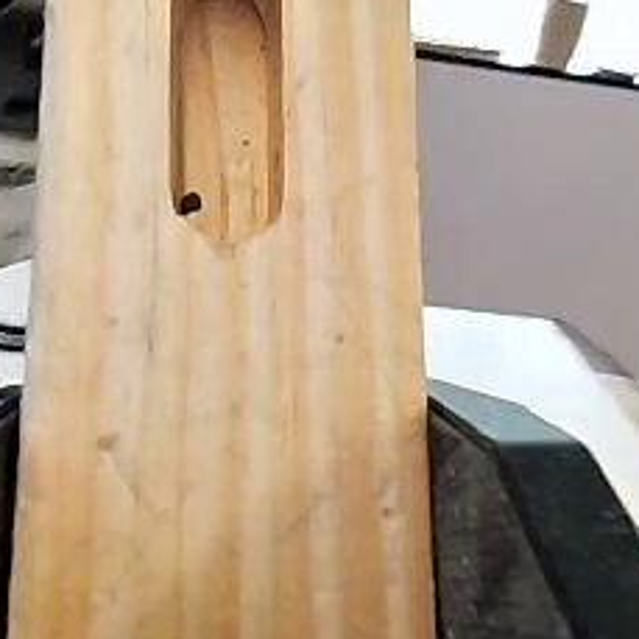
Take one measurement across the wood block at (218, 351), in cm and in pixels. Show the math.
Actual size: about 3.9 cm
Edge pixels: (32, 351), (419, 351)
Size in the image = 419 - 32 = 387 px
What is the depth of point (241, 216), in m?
0.10
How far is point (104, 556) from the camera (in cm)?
8.0
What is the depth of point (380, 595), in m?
0.08
